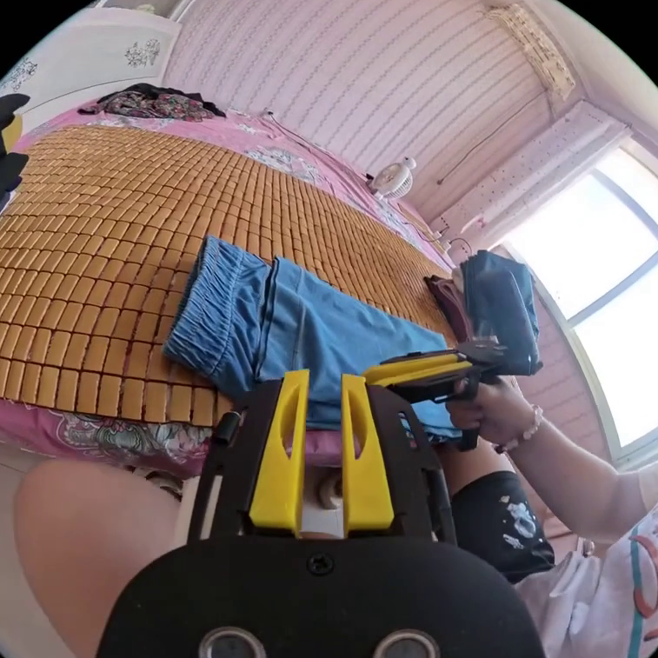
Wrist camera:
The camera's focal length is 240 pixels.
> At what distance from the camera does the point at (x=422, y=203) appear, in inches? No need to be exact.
88 inches
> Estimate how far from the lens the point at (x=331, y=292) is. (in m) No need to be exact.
0.45 meters
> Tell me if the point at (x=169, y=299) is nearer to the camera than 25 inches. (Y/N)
Y
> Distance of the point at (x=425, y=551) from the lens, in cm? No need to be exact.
4 centimeters
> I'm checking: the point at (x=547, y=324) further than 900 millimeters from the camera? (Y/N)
Y
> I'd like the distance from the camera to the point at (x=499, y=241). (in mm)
1735 millimeters
